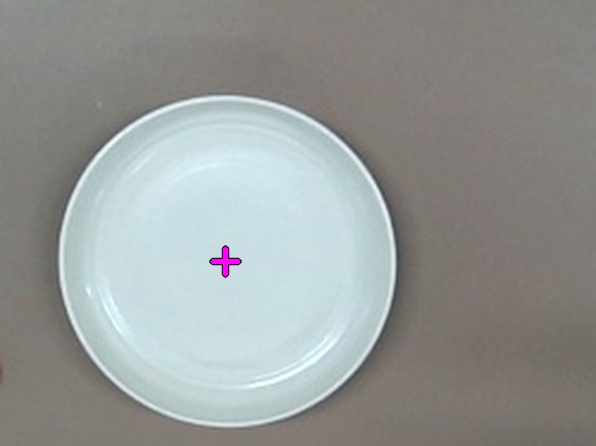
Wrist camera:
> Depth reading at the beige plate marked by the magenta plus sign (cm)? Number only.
56.4
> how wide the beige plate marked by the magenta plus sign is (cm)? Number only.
20.1
